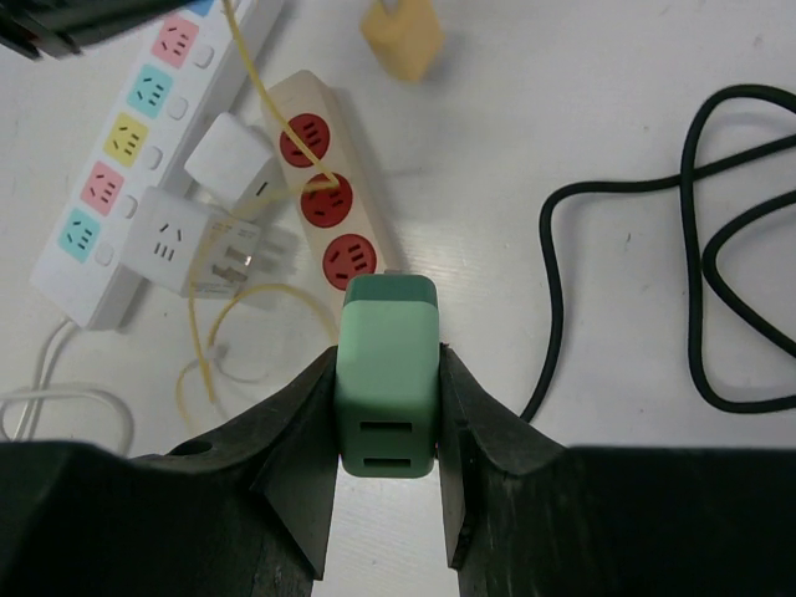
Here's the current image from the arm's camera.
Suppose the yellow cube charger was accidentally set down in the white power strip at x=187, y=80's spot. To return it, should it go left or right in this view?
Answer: right
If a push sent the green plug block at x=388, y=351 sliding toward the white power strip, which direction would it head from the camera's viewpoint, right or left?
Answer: left
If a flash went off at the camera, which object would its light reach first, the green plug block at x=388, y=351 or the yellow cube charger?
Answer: the green plug block
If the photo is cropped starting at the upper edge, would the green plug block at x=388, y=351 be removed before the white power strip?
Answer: no
